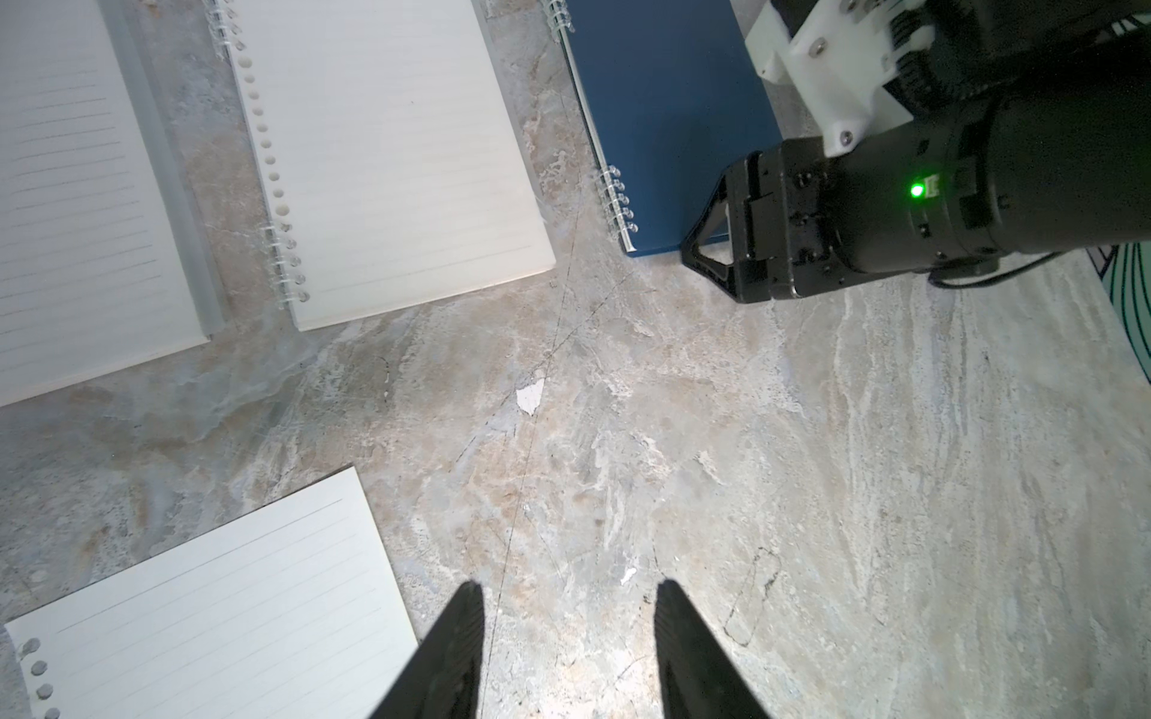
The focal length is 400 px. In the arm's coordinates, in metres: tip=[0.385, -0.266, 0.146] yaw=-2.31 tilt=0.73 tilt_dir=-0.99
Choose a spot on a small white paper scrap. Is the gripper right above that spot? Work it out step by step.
Small white paper scrap: pixel (530, 399)
Where the gripper would land: (516, 520)
Error right in the picture ~ 0.007 m
Error up in the picture ~ 0.063 m
Picture right, in the arm's axes = (cos(yaw), sin(yaw)) = (cos(-2.31), sin(-2.31)) = (-0.674, -0.739)
Picture up, in the arm's axes = (-sin(yaw), cos(yaw)) = (0.739, -0.674)
Move = error right * picture right + error up * picture up = 0.007 * (-0.674, -0.739) + 0.063 * (0.739, -0.674) = (0.042, -0.048) m
New position = tip + move = (0.385, -0.266) + (0.042, -0.048) = (0.427, -0.314) m
Distance to move = sqrt(0.042**2 + (-0.048)**2) = 0.064 m
Lined up (within 0.02 m)? 0.064 >= 0.02, so no
